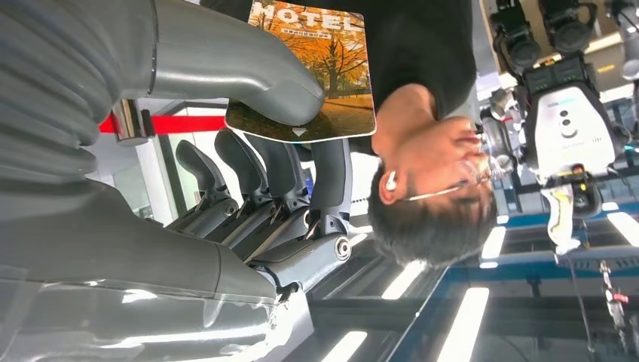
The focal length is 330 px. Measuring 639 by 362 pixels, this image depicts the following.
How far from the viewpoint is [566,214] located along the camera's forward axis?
1359mm

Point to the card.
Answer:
[313,72]

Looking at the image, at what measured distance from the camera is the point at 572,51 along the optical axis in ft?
4.231
